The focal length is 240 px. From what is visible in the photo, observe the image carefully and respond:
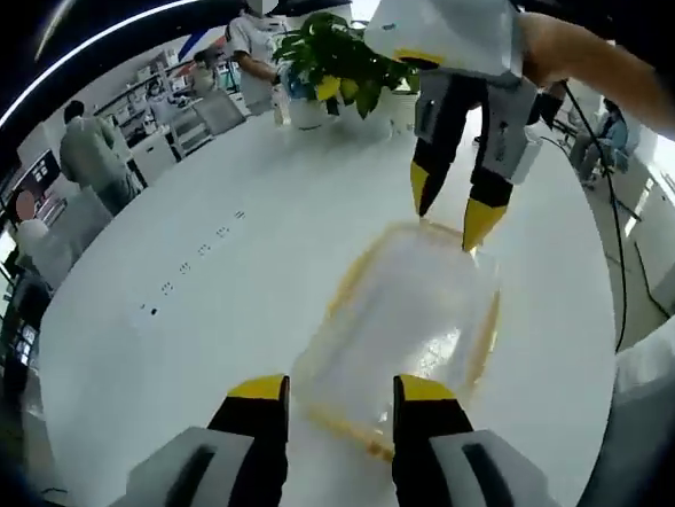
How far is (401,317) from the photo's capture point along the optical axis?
0.23 m

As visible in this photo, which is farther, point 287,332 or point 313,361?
point 287,332

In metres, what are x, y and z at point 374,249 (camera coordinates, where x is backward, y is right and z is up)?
(-0.292, 0.044, 0.005)

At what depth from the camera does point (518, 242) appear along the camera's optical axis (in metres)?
0.26

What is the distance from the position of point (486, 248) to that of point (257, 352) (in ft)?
0.97

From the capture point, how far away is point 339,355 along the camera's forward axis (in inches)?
8.27

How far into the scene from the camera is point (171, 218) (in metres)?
0.45

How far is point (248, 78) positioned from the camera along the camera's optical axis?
3.071 feet

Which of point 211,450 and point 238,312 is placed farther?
point 238,312

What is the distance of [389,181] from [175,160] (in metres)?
2.96

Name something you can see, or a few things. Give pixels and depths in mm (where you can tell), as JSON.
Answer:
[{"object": "white table", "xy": [209, 278], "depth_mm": 302}, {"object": "green plant", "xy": [344, 63], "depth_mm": 373}, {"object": "clear plastic food container", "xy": [409, 325]}, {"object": "yellow latch", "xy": [352, 430], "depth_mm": 161}]

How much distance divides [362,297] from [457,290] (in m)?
0.10

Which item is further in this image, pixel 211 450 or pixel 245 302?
pixel 245 302

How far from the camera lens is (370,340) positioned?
0.708 ft

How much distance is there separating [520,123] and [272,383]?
17.9 centimetres

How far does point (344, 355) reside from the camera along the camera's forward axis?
0.21 meters

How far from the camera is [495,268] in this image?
245 mm

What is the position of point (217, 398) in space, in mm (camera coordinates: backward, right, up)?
(-190, -122, -144)
